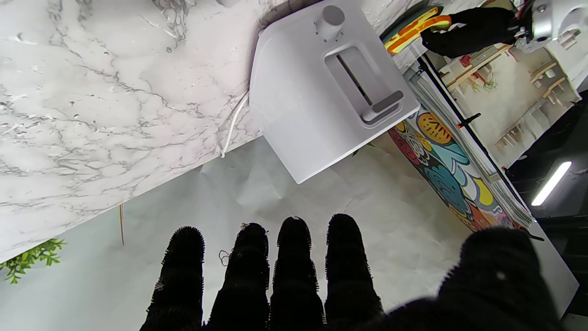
Looking through the camera, the point at x=306, y=185 is about 102.0cm away.
Taking depth into account, the point at x=379, y=98 and the point at x=478, y=86 are 309.6cm apart.
The nearer to the camera, of the point at x=379, y=98 and the point at x=435, y=133, is the point at x=379, y=98.
